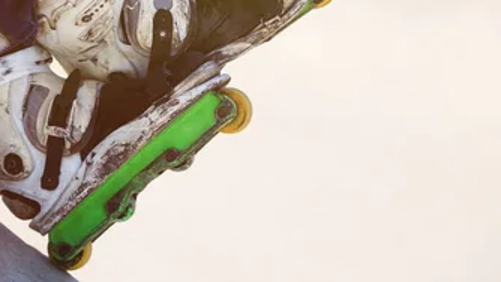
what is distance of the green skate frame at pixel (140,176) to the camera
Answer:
It's 136.1cm away.
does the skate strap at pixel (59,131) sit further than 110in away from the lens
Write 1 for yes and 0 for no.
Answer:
0
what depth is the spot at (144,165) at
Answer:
It's roughly 135.8cm from the lens.
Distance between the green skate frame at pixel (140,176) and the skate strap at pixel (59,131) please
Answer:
That's roughly 10.5cm.
